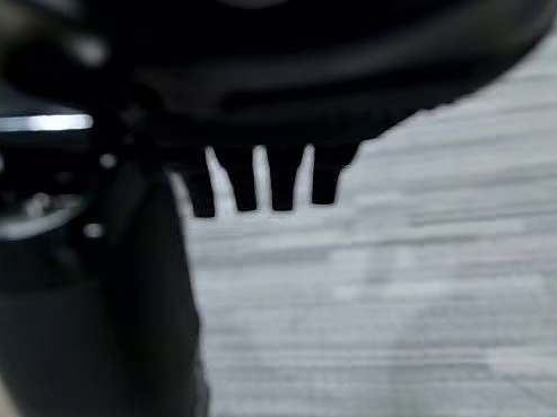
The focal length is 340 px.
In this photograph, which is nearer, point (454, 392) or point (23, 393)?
point (23, 393)

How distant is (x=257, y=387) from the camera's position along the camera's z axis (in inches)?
24.98

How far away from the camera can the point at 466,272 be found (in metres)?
0.61

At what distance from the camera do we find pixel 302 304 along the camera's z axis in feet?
2.19

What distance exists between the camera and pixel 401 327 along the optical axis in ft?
1.99

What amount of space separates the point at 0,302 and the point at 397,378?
0.64m

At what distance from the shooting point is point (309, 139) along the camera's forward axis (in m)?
0.07

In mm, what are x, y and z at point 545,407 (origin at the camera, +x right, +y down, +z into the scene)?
(406, 303, 514)

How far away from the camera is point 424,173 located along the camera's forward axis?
705mm

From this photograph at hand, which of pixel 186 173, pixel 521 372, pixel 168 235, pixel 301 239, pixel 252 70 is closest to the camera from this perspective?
pixel 252 70

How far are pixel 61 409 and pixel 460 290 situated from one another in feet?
2.17

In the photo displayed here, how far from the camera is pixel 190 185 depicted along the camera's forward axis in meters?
0.13

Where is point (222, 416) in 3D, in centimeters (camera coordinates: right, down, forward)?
(-10.5, 38.7, 63.3)

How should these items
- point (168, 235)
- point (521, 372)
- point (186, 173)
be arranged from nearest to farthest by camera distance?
1. point (168, 235)
2. point (186, 173)
3. point (521, 372)

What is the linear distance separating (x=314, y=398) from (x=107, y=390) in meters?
0.62

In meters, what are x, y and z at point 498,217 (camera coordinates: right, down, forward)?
(0.410, 0.017, 0.636)

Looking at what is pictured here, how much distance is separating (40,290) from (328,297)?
64.2 centimetres

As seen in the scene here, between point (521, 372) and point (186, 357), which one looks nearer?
point (186, 357)

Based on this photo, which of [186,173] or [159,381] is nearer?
[159,381]

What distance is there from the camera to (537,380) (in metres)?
0.53

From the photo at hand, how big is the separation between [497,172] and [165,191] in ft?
2.48

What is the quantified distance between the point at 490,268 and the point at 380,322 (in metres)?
0.22

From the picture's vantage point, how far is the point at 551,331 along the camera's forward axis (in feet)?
1.80
